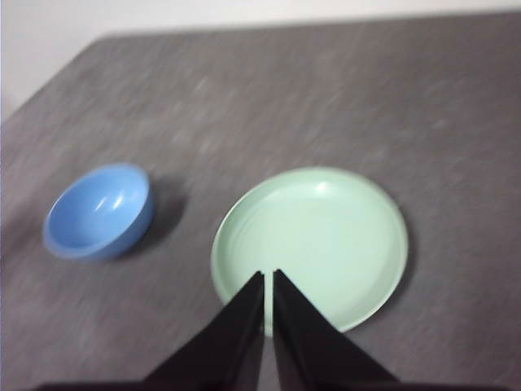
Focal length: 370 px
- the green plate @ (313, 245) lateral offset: 5.0 cm right.
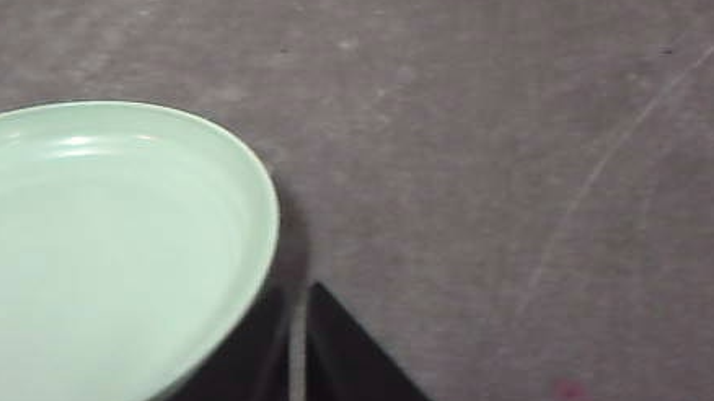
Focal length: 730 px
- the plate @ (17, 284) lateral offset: 11.1 cm left.
